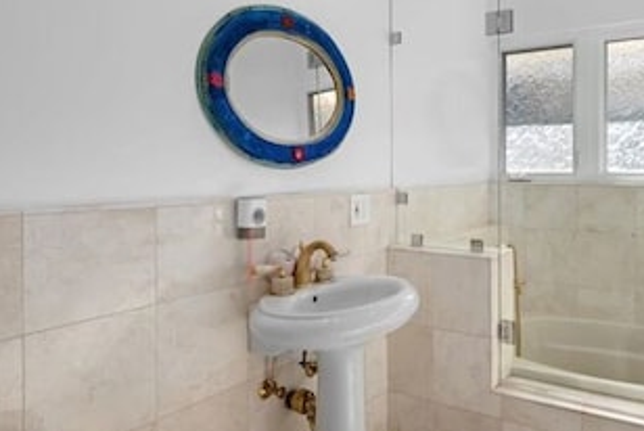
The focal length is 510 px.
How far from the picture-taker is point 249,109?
1.73m

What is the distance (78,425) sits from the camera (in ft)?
4.65

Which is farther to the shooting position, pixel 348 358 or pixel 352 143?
pixel 352 143

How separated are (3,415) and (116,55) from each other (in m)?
0.86

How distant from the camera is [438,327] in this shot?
7.02 feet

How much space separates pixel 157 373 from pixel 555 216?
176 centimetres

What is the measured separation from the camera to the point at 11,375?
51.9 inches

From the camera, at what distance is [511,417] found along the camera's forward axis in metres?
1.94

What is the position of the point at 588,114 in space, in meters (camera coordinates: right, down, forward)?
(1.32, -0.50, 2.26)

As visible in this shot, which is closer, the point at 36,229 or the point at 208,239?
the point at 36,229

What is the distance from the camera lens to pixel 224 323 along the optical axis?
66.4 inches

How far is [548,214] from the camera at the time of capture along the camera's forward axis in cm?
228

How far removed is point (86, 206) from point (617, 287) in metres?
2.15

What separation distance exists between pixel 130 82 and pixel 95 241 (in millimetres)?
420

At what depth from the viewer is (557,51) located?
2.25 metres

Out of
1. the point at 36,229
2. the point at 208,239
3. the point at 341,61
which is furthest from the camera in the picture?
the point at 341,61

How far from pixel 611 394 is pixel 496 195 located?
95 centimetres

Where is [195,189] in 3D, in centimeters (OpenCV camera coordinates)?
(-34, -9, 163)

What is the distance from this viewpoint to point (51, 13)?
1330 mm

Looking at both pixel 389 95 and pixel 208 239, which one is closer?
pixel 208 239

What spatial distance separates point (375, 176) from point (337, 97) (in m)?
0.39

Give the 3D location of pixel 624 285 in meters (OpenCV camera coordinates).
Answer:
(1.43, 0.33, 2.20)

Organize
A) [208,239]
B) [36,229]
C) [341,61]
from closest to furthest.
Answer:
[36,229]
[208,239]
[341,61]
